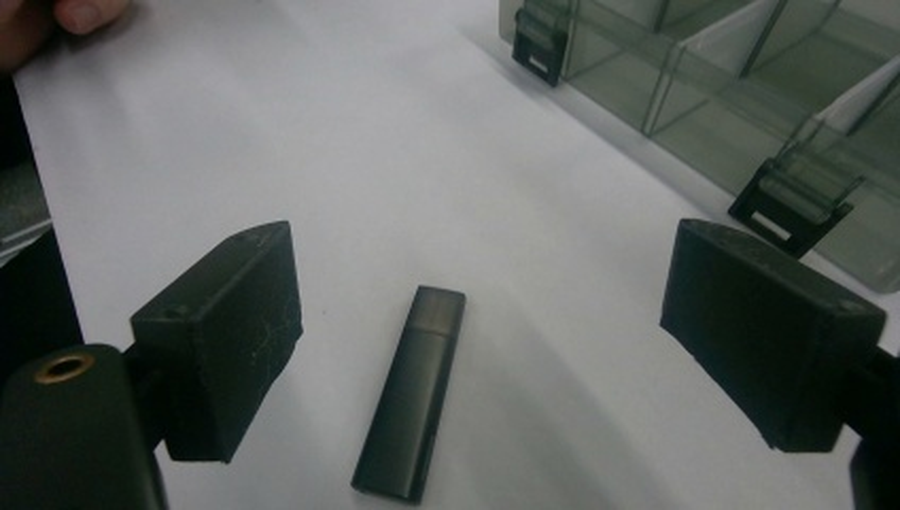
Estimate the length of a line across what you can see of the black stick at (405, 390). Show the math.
Actual size ≈ 1.7 cm
Endpoints: (384, 383), (443, 402)
Size in the image = √((443 - 384)² + (402 - 383)²) = 62 px
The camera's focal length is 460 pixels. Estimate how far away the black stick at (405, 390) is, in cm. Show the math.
Depth = focal length · actual size / size in the image = 460 · 1.7 / 62 = 12.6 cm
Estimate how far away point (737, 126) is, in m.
0.150
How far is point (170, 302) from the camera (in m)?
0.067
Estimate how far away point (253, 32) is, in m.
0.246
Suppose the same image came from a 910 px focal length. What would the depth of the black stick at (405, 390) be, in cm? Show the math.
Depth = focal length · actual size / size in the image = 910 · 1.7 / 62 = 25.0 cm
